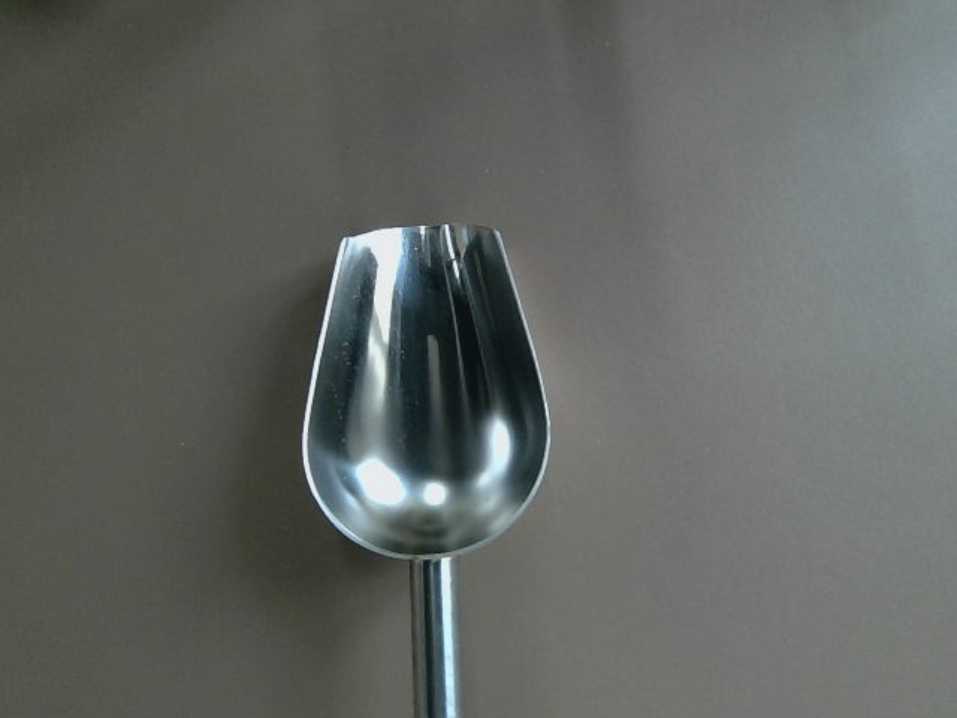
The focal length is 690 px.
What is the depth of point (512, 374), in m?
0.286
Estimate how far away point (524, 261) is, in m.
0.317
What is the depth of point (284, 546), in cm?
31.1
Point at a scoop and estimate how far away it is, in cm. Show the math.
Position in the image: (426, 430)
Endpoints: (305, 471), (542, 471)
Apparent size = 542 - 305 = 237 px
Physical size: about 9.2 cm
Distance = focal length * physical size / apparent size = 690 * 9.2 / 237 = 26.8 cm
